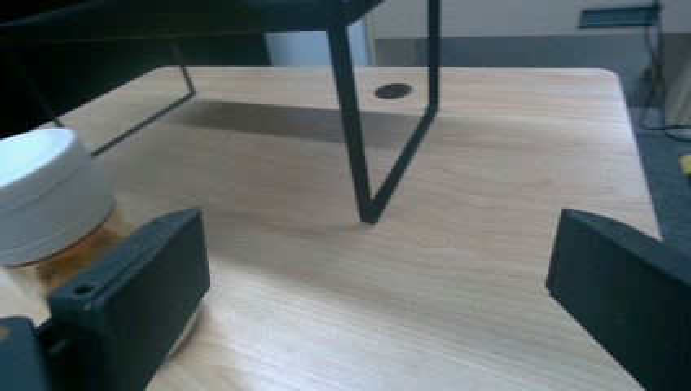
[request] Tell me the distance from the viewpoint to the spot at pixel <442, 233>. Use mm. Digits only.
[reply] 292
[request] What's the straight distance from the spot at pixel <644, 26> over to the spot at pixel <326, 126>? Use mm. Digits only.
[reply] 1485
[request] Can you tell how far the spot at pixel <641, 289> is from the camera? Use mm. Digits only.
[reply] 68
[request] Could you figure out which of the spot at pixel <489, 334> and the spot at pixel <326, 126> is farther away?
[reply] spot at pixel <326, 126>
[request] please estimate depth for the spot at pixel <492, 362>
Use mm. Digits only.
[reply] 207
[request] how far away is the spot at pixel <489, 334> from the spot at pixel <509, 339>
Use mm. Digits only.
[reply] 11
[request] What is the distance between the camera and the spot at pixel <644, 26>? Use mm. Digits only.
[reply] 1301
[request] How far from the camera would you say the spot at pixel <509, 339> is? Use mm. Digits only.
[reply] 217
